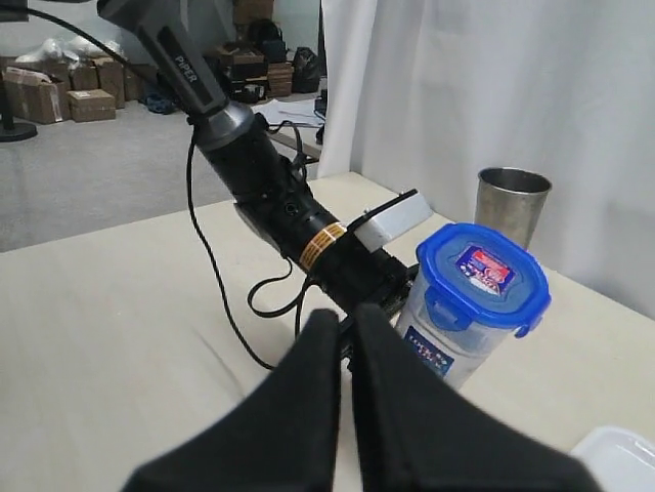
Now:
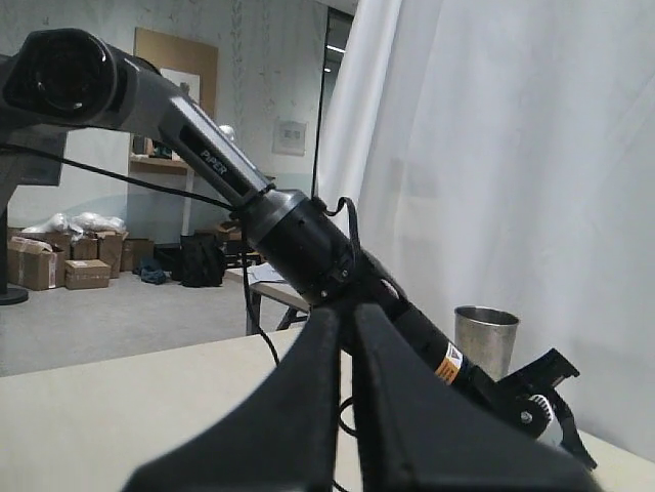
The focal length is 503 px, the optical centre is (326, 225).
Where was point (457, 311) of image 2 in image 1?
[482, 175]
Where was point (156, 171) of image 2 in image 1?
out of view
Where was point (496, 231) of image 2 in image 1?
[535, 76]
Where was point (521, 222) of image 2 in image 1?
[567, 67]
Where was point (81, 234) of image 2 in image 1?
[77, 61]
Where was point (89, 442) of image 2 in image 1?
[98, 327]
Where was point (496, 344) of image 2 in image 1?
[523, 214]
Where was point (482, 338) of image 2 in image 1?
[508, 207]
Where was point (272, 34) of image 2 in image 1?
out of view
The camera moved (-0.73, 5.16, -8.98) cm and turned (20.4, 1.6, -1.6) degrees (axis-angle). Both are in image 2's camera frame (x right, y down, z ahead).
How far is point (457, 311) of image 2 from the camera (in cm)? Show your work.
Match in image 1: (482, 175)
Lens distortion: small
With the camera's turn undone = (482, 175) rotated by (-20.4, -1.6, 1.6) degrees = (470, 361)
Parallax in y = 361 − 311 = 50 px
Pixels from centre = 361 − 225 = 136 px
Depth = (focal length × move down − pixels from centre × move ahead) / parallax = (503 × 5.16 − 136 × (-8.98)) / 50 = (2595.48 − (-1221.28)) / 50 = 3816.76 / 50 = 76.3 cm
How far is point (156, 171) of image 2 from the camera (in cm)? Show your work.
Match in image 1: out of view, so can't triangulate
Depth ≈ 446.8 cm
